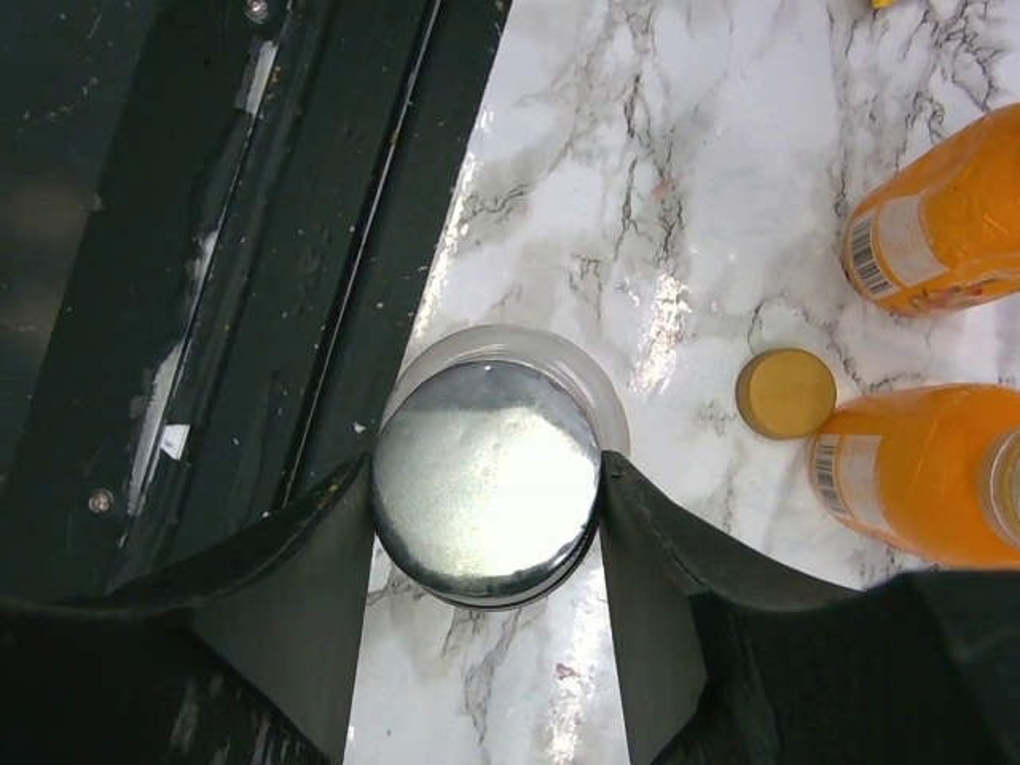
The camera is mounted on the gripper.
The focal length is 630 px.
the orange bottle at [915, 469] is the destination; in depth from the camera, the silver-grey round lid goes farther
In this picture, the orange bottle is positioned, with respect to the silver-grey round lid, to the right.
